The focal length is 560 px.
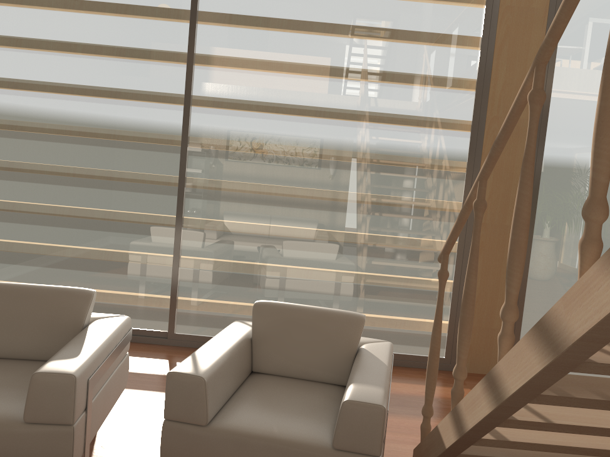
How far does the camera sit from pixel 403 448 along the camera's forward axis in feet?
9.77

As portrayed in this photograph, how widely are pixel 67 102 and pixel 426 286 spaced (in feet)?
9.96

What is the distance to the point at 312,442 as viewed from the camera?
217cm

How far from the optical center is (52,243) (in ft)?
14.0

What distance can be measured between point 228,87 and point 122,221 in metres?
1.30

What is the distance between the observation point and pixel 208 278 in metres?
4.25

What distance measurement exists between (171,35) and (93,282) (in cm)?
195

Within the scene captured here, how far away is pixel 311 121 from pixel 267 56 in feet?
1.89

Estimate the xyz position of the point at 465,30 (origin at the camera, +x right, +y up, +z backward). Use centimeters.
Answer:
(118, 145, -405)

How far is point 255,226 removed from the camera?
4211mm

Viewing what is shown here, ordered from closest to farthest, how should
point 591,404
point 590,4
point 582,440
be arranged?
1. point 591,404
2. point 582,440
3. point 590,4

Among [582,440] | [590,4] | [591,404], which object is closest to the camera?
[591,404]

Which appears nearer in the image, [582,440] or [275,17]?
[582,440]

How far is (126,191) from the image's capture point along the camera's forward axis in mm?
4220

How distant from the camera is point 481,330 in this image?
4.26 meters

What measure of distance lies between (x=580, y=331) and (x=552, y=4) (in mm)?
3597

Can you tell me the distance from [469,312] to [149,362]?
2576 millimetres

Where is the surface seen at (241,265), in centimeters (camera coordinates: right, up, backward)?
(-48, -28, -424)

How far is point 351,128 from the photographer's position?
4126mm

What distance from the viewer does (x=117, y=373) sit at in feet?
9.07

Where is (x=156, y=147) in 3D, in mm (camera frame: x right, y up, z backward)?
(-1119, 610, -4185)

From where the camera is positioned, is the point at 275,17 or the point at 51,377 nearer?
the point at 51,377

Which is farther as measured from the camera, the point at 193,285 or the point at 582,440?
the point at 193,285
